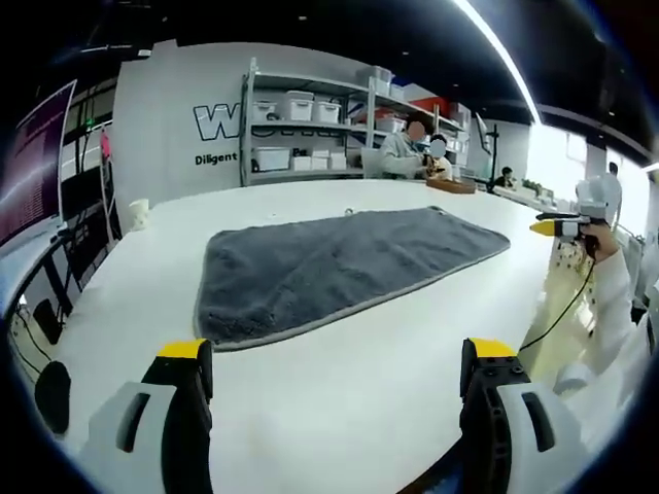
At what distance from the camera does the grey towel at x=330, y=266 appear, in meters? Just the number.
0.326

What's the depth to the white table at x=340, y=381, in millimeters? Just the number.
159

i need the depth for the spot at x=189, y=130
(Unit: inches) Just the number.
73.4

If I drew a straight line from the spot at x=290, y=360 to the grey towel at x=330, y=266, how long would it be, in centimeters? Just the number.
17.0

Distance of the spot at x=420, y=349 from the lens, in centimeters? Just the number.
18.9

